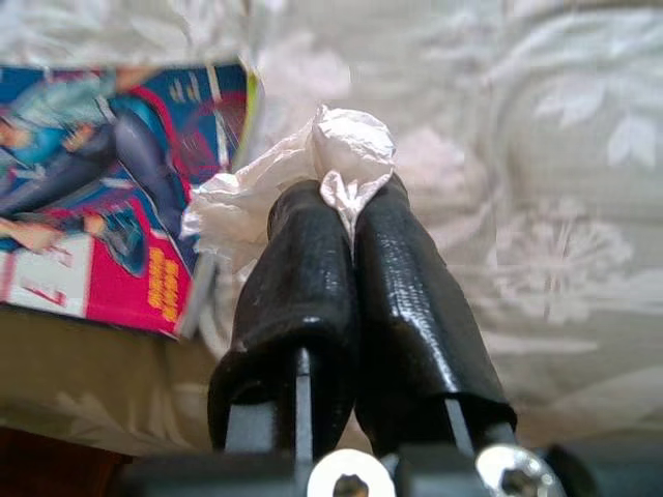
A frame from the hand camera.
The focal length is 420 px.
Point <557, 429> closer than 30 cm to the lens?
Yep

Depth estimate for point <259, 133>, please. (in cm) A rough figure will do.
23 cm

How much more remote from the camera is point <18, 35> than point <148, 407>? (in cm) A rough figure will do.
8 cm

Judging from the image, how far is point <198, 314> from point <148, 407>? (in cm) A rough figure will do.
7 cm

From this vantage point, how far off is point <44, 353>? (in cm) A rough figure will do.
21 cm

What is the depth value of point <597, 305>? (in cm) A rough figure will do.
18 cm

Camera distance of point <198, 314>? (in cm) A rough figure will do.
19 cm

